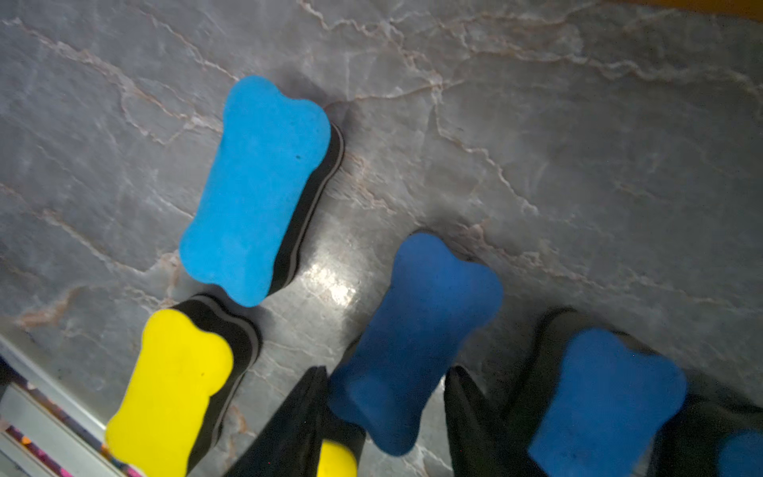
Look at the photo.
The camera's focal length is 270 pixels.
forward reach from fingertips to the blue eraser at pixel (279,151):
29 millimeters
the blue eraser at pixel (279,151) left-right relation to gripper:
Left
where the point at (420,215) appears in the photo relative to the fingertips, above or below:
Above
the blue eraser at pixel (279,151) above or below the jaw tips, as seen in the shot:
Above
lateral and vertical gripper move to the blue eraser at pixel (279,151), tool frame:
36 millimeters to the left; 70 millimeters up
